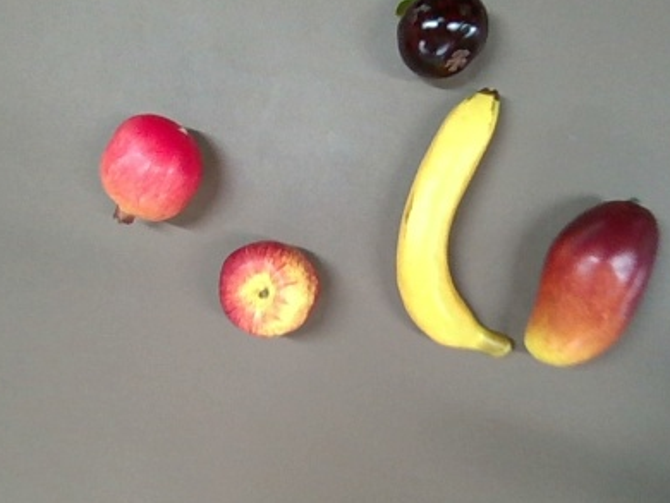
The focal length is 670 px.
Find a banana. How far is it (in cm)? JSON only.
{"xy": [435, 304], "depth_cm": 48.2}
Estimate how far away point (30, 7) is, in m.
0.558
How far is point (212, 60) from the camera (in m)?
0.529
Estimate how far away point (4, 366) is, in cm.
62.7
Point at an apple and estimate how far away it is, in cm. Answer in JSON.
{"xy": [267, 278], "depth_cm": 48.7}
